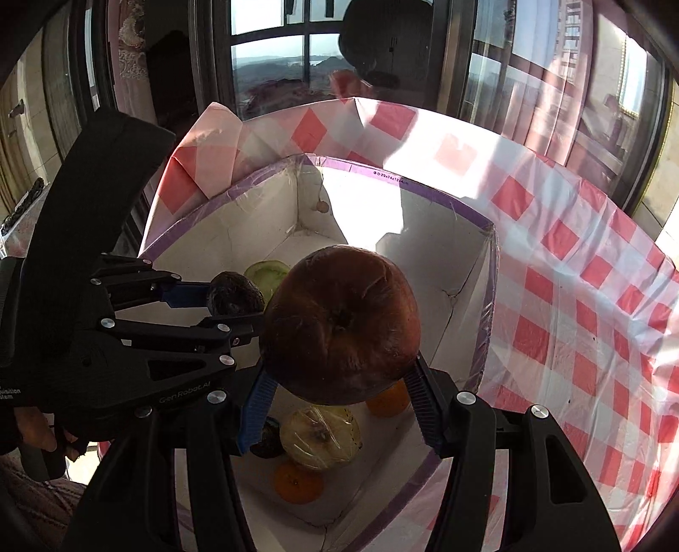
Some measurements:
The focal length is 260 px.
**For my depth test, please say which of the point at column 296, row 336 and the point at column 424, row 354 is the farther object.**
That's the point at column 424, row 354.

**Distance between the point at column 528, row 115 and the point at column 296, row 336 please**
It comes to 69.9 cm.

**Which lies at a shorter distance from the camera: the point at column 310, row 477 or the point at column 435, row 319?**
The point at column 310, row 477 sits closer.

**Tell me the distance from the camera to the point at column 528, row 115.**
About 40.5 cm from the camera.

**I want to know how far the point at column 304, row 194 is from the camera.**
It's 32.7 cm away.

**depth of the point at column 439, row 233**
Depth: 26.2 cm.

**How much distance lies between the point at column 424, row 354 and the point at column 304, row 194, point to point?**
About 24.3 cm apart.

